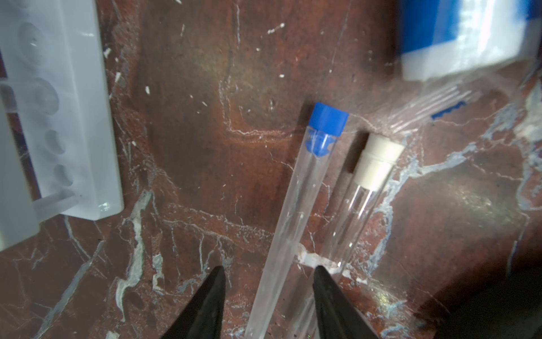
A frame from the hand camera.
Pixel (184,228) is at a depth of 12 cm.
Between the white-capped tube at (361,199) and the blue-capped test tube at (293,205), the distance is 4 cm.
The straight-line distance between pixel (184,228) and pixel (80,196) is 6 cm.
